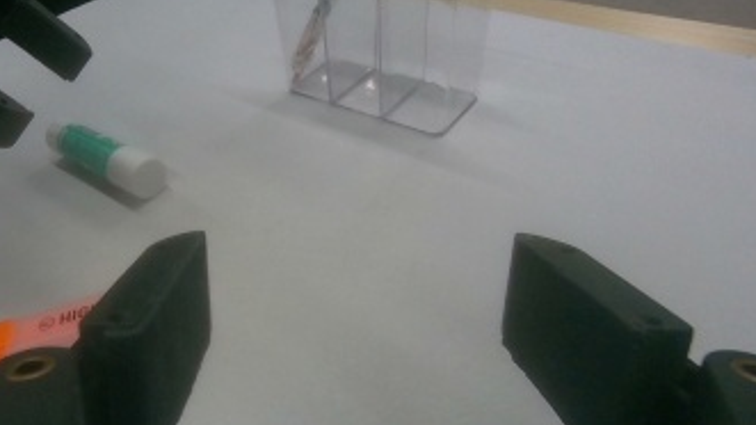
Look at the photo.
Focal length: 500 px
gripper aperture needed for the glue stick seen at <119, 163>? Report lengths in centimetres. 2 centimetres
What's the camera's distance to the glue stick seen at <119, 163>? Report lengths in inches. 11 inches
